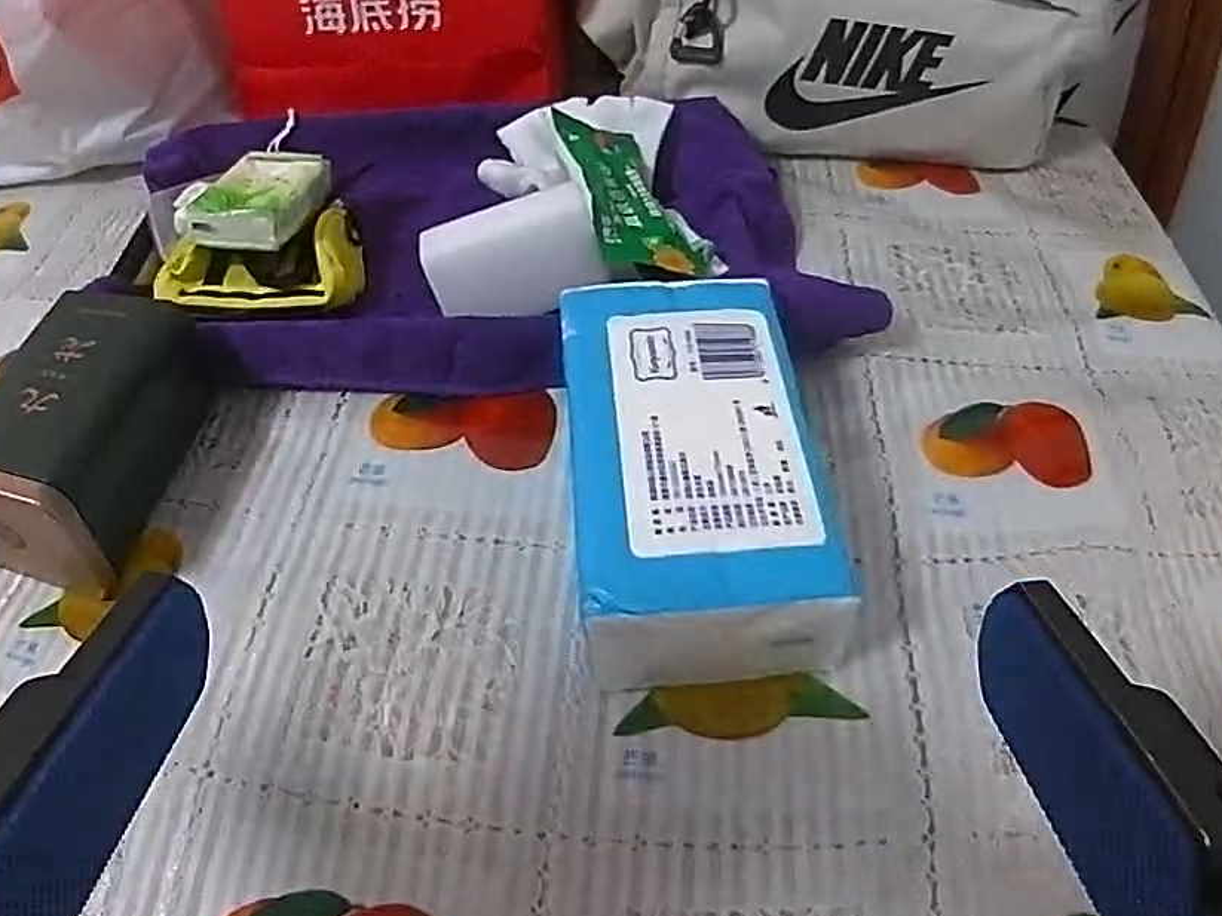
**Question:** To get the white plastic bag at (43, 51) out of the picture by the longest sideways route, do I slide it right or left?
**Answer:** Right

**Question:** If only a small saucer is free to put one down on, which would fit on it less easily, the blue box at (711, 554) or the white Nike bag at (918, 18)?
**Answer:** The white Nike bag

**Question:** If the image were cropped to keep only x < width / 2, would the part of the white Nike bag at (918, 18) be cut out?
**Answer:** Yes

